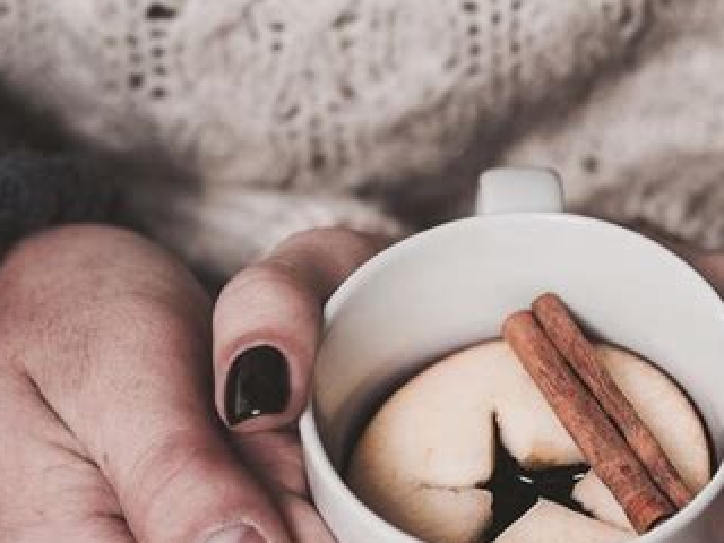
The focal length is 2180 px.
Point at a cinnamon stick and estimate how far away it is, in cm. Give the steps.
Position in the image: (587, 424)
Endpoints: (512, 315), (657, 521)
Size in pixels = √((657 − 512)² + (521 − 315)²) = 252 px
Real size ≈ 5.2 cm
Distance from the camera = focal length × real size ÷ size in pixels = 2180 × 5.2 ÷ 252 = 45.0 cm
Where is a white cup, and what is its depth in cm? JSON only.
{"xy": [473, 311], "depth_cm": 47.9}
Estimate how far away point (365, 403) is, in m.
0.475
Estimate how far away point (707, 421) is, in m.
0.466
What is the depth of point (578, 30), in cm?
55.4
